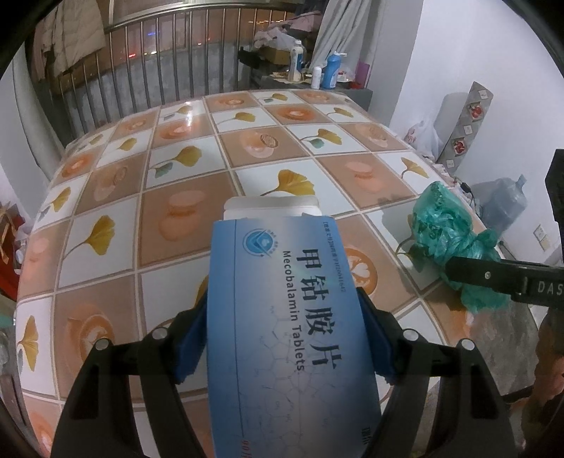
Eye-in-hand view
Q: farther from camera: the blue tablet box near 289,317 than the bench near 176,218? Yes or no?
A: no
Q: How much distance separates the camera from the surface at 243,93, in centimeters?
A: approximately 39.2 cm
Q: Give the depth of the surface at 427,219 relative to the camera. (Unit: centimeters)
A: approximately 13.7 cm
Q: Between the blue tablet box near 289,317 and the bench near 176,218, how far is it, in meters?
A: approximately 0.135 m
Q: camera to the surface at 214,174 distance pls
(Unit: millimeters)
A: approximately 207 mm
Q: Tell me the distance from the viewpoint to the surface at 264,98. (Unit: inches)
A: approximately 14.7 in
